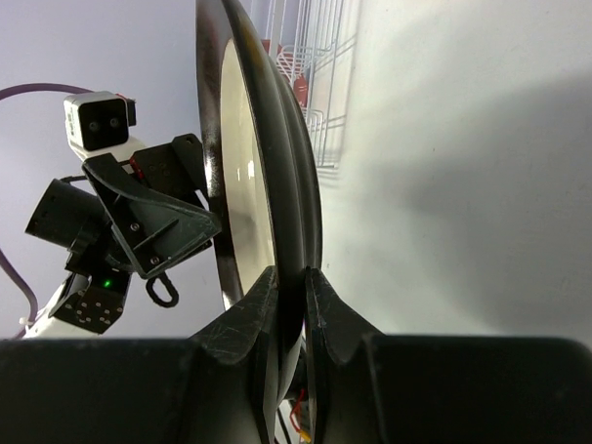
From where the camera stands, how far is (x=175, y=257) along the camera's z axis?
0.264 metres

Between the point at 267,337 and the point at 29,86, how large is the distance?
83.9 cm

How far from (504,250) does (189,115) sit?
0.697 m

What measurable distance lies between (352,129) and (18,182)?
644mm

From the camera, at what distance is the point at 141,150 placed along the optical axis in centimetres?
32.4

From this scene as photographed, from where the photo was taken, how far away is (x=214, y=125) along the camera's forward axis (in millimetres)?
289

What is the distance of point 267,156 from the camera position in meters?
0.122

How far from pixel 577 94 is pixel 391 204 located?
0.201 meters

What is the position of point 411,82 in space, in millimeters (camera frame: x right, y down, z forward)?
(113, -136, 373)

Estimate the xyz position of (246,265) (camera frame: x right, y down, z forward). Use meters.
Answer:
(-0.036, 0.032, 0.281)

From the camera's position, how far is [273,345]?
0.100m

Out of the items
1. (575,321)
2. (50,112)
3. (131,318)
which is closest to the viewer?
(575,321)

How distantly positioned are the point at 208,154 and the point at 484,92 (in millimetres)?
212

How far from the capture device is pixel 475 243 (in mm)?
270

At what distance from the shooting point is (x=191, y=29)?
0.772m

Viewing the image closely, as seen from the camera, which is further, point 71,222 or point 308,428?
point 308,428

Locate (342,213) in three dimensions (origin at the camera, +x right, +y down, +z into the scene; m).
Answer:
(0.062, -0.012, 0.517)

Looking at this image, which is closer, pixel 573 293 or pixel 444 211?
pixel 573 293

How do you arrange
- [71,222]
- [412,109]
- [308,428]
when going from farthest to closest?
[308,428], [412,109], [71,222]

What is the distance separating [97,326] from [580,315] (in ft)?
1.372

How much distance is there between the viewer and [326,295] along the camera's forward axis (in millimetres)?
107

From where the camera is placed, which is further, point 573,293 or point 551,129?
point 551,129

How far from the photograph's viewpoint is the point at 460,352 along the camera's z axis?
0.033 meters
